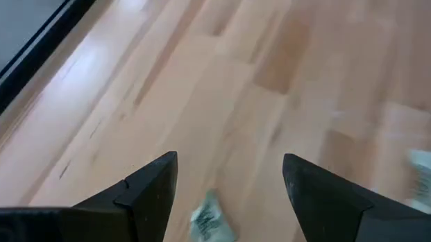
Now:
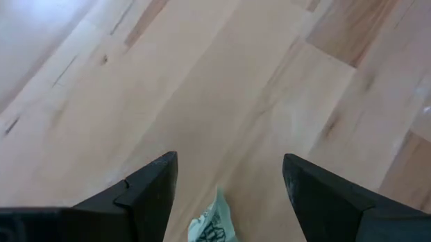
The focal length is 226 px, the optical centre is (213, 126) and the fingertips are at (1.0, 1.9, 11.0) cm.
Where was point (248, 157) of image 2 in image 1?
[224, 164]
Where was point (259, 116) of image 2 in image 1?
[227, 137]
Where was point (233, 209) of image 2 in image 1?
[220, 199]
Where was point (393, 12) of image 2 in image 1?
[304, 58]
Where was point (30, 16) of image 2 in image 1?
[71, 96]
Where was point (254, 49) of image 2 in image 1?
[219, 93]
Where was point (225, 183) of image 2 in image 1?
[211, 183]
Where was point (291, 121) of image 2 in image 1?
[249, 136]
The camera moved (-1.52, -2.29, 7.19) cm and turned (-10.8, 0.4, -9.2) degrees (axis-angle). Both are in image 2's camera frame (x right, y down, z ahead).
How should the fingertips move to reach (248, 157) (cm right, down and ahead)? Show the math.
Match in image 1: (224, 164)
Lens distortion: small
Without the rotation = (224, 164) rotated by (10.8, -0.4, 9.2) degrees = (220, 122)
Shift in y = 122 - 157 = -35 px
Pixels from centre = 122 - 126 = -4 px
Depth = (focal length × move down - pixels from centre × move ahead) / shift = (226 × (-2.29) - (-4) × 7.19) / (-35) = (-517.54 - (-28.76)) / (-35) = -488.78 / (-35) = 14.0 cm
Right of the camera = (x - centre x) × depth / focal length = (248 - 213) × 14.0 / 226 = 2.2 cm
Down from the camera = (y - centre y) × depth / focal length = (157 - 126) × 14.0 / 226 = 1.9 cm
Offset = (right, down, depth) - fingertips = (2.2, 1.9, 14.0) - (1.0, 1.9, 11.0) = (1.2, 0.0, 3.0) cm
Between the fingers? no
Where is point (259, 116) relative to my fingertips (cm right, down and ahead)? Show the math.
Match in image 1: (227, 137)
Lens distortion: small
Without the rotation = (227, 137) rotated by (10.8, -0.4, 9.2) degrees = (227, 96)
Shift in x = 227 - 259 = -32 px
Pixels from centre = 227 - 213 = 14 px
Depth = (focal length × move right - pixels from centre × move ahead) / shift = (226 × (-1.52) - 14 × 7.19) / (-32) = (-343.52 - 100.66) / (-32) = -444.18 / (-32) = 13.9 cm
Right of the camera = (x - centre x) × depth / focal length = (259 - 213) × 13.9 / 226 = 2.8 cm
Down from the camera = (y - centre y) × depth / focal length = (116 - 126) × 13.9 / 226 = -0.6 cm
Offset = (right, down, depth) - fingertips = (2.8, -0.6, 13.9) - (1.0, 1.9, 11.0) = (1.8, -2.5, 2.9) cm
Between the fingers? no
